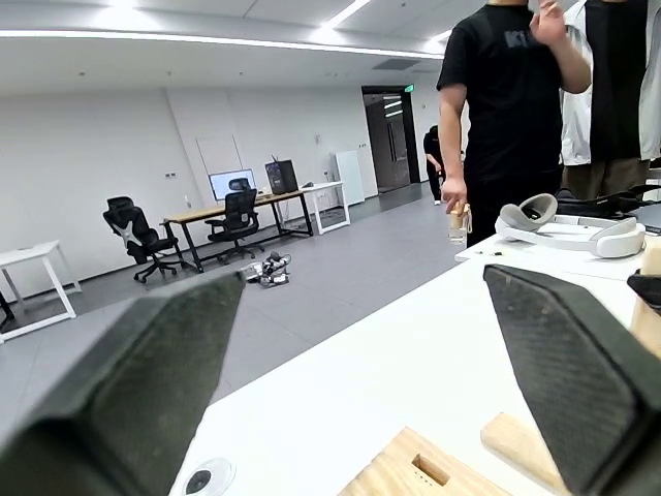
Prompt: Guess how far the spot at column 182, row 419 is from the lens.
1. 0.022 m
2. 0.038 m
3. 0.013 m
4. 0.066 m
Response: 4

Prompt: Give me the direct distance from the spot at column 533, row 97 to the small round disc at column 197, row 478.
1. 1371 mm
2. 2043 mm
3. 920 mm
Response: 1

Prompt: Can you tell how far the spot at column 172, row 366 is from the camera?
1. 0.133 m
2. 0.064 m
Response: 2

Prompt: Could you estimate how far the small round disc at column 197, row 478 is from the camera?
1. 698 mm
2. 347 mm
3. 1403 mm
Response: 2

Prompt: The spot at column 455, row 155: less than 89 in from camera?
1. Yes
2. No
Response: 1

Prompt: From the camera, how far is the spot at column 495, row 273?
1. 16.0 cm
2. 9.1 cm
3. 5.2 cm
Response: 2

